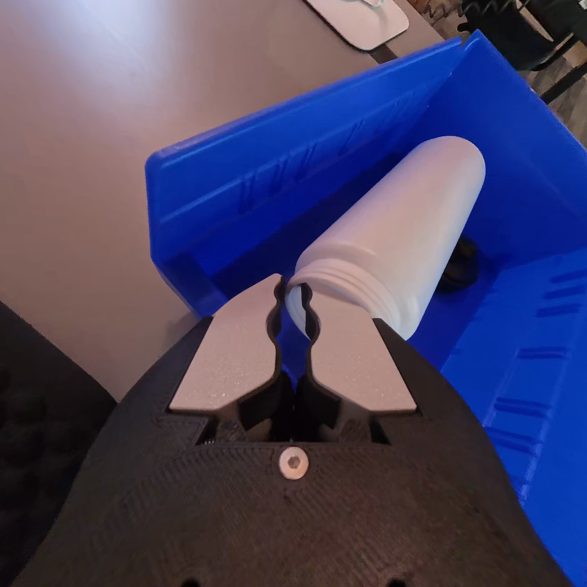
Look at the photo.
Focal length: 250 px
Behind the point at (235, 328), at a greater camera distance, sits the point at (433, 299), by 147 millimeters.
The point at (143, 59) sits 212 millimeters from the camera.
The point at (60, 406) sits 119 millimeters from the camera.
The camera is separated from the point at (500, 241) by 262 millimeters.
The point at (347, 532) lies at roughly 41 millimeters from the camera.
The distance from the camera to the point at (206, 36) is 243 millimeters.
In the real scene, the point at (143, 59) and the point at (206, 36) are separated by 75 millimeters, point to point.
